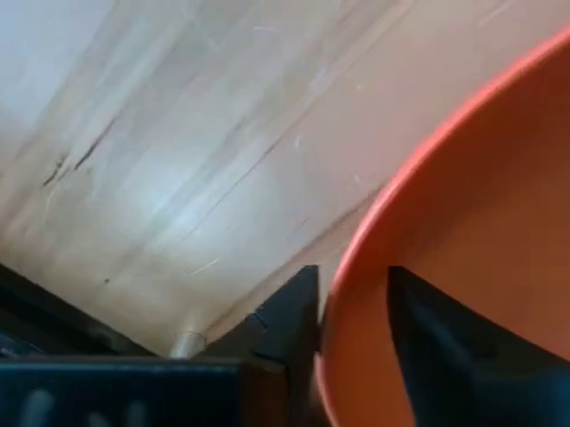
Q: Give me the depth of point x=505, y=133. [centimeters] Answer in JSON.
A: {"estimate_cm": 8.2}
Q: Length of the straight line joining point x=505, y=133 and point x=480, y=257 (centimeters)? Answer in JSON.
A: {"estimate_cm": 4.1}
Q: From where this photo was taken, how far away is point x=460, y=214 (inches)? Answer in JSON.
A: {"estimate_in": 3.8}
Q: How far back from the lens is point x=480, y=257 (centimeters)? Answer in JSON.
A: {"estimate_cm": 10.7}
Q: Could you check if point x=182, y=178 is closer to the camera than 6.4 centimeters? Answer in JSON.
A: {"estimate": false}
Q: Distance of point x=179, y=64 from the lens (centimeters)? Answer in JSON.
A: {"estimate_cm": 10.0}
